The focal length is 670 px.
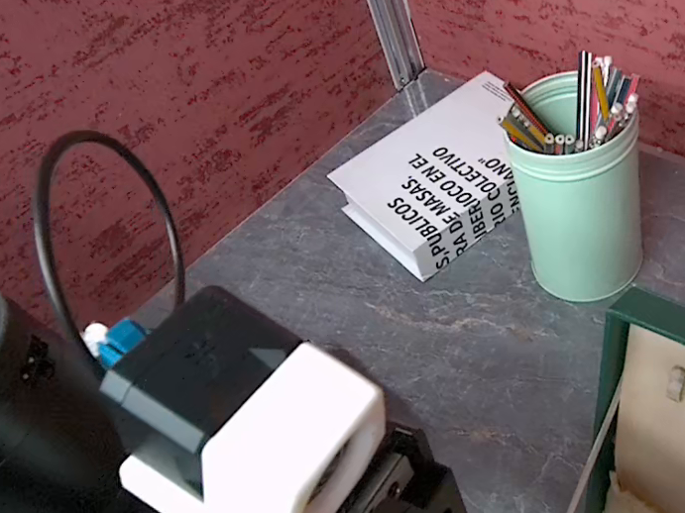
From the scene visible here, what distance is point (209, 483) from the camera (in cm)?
13.6

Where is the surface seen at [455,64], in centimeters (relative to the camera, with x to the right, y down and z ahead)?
(15.4, -23.5, 89.3)

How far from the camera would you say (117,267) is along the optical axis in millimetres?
821

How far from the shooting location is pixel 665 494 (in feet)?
1.12

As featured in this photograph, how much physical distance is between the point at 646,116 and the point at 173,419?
2.214 feet

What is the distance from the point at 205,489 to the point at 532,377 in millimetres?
444

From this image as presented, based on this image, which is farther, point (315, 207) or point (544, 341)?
point (315, 207)

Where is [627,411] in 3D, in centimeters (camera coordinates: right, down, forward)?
(15.5, 8.0, 33.9)

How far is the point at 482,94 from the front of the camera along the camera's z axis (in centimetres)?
74.8

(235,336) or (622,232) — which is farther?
(622,232)

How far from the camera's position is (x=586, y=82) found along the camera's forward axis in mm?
519

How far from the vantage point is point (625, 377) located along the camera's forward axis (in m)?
0.33

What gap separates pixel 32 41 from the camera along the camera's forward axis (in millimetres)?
702

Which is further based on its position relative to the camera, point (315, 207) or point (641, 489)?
point (315, 207)

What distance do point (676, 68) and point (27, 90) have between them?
0.60m

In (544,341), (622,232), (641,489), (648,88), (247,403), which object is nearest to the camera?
(247,403)

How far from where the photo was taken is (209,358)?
0.14 m

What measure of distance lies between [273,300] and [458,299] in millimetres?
192

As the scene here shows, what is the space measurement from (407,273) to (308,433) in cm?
54.1

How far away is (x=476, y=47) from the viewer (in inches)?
33.01

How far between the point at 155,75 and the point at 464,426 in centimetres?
46.7

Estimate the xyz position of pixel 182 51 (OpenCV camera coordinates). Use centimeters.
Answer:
(-14.7, -19.4, 78.3)

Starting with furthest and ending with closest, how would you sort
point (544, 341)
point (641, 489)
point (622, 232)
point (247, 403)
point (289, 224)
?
point (289, 224), point (544, 341), point (622, 232), point (641, 489), point (247, 403)
